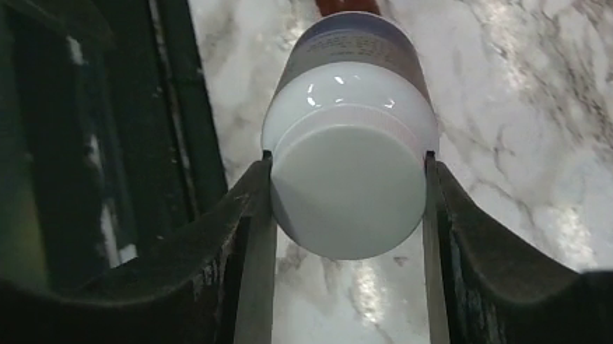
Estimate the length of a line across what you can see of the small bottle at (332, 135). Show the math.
Actual size ≈ 4.7 cm
Edges: (262, 135), (437, 135)
Size in the image = 437 − 262 = 175 px
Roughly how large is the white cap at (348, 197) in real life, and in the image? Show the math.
Actual size ≈ 4.0 cm
Edges: (348, 105), (348, 258)
Size in the image = 258 − 105 = 153 px
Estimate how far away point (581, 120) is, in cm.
35.7
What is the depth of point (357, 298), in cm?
37.1
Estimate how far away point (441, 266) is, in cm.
9.7
